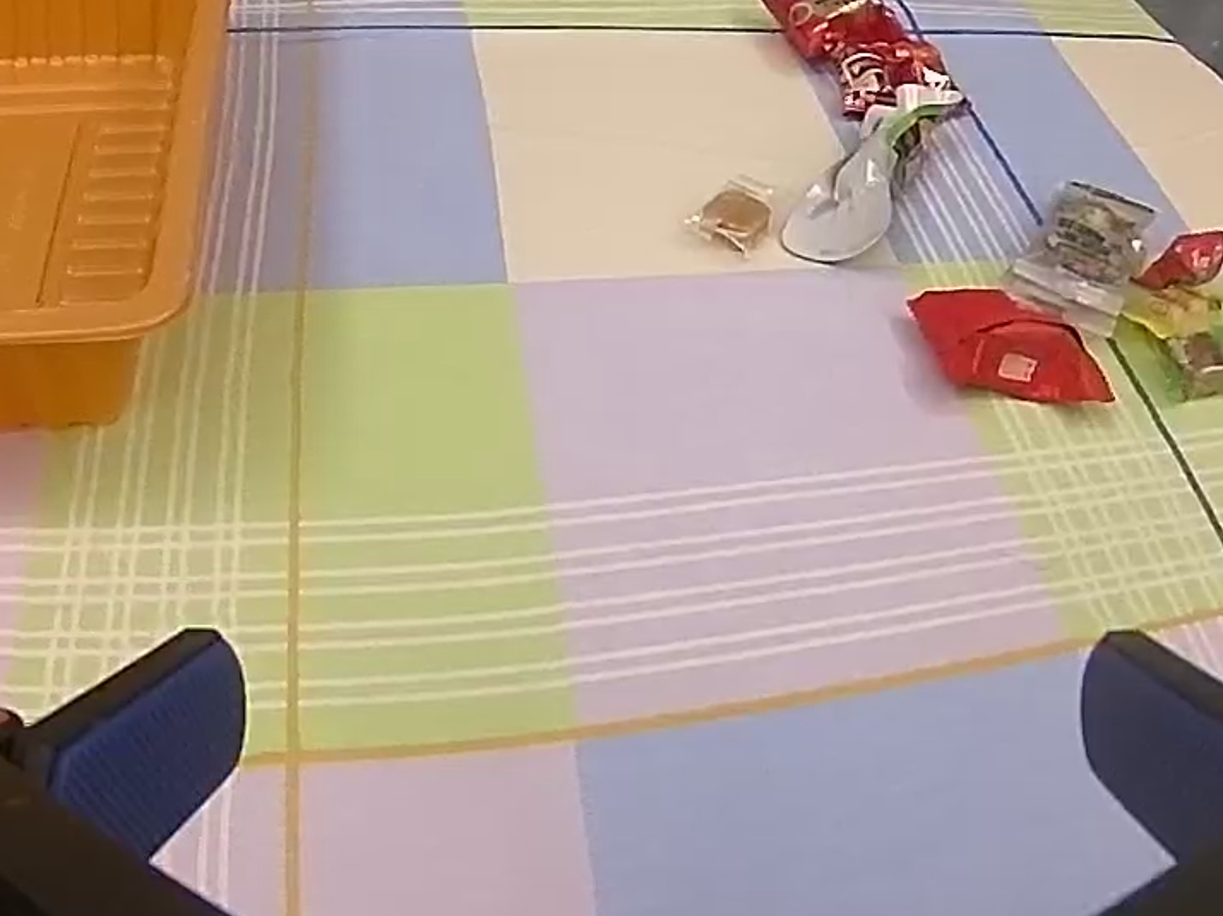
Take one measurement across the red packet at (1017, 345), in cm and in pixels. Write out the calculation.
True size ≈ 6.2 cm
Opposite edges: (916, 333), (1091, 355)
Size in pixels = √((1091 − 916)² + (355 − 333)²) = 176 px
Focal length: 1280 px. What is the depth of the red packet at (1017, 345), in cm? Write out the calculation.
Distance from the camera = focal length × true size / size in pixels = 1280 × 6.2 / 176 = 45.1 cm
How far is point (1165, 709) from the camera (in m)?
0.112
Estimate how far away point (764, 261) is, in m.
0.467
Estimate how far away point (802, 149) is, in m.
0.524
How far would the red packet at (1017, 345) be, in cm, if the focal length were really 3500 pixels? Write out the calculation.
Distance from the camera = focal length × true size / size in pixels = 3500 × 6.2 / 176 = 123.3 cm
